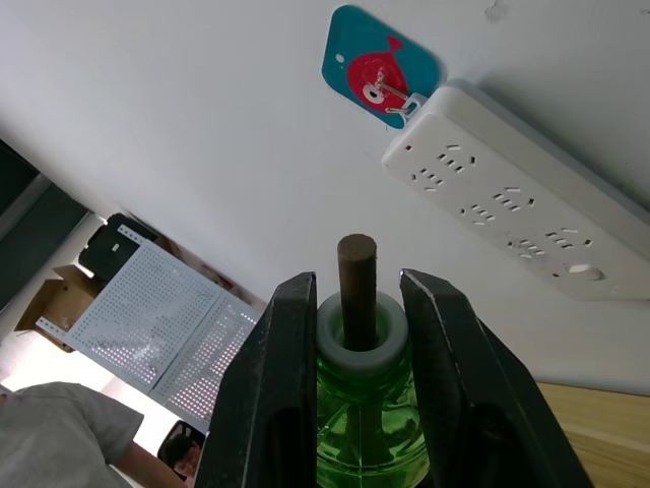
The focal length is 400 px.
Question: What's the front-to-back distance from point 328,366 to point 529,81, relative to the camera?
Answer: 10.0 centimetres farther.

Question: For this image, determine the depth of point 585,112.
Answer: Looks like 18.2 centimetres.

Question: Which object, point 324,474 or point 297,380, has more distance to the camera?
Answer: Point 324,474, I'd say.

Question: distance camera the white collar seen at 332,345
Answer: Close to 8.1 centimetres.

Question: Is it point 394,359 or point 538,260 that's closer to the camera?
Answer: Point 394,359 is in front.

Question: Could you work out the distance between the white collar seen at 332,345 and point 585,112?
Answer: My estimate is 17.6 centimetres.

